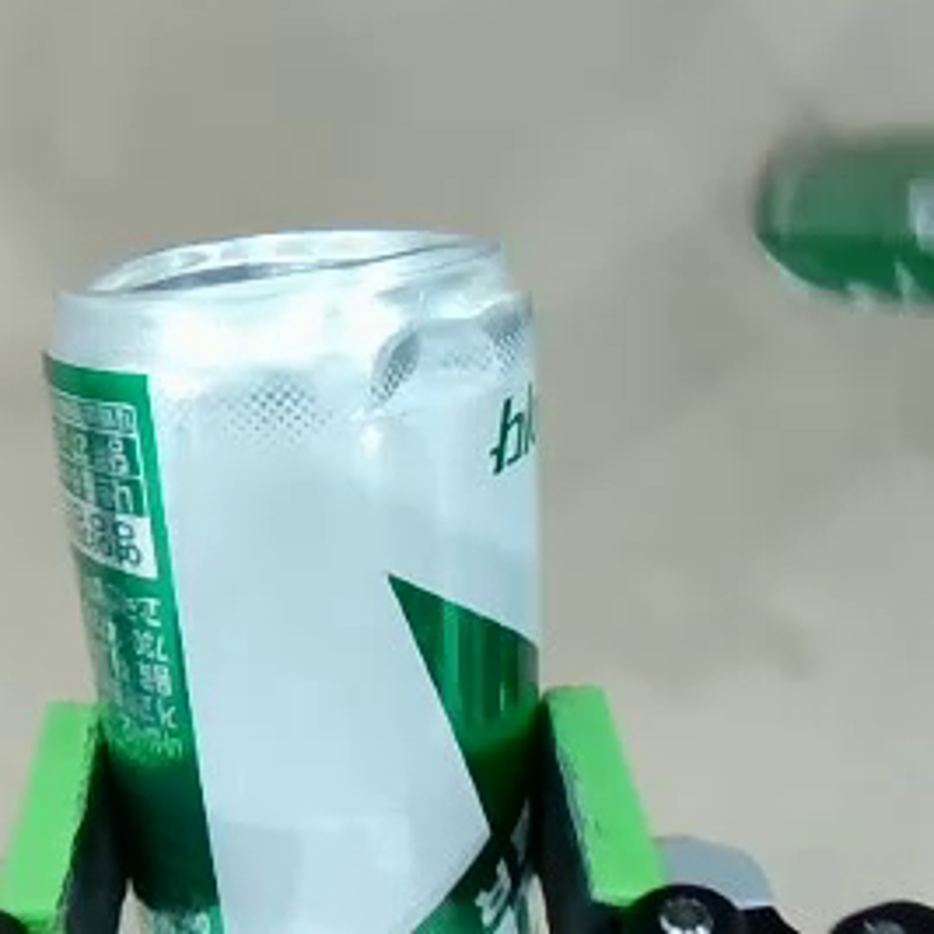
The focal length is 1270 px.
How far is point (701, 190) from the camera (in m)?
0.39
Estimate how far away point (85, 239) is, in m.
0.36
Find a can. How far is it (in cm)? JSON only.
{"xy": [299, 418], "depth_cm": 11.3}
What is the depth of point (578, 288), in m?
0.38
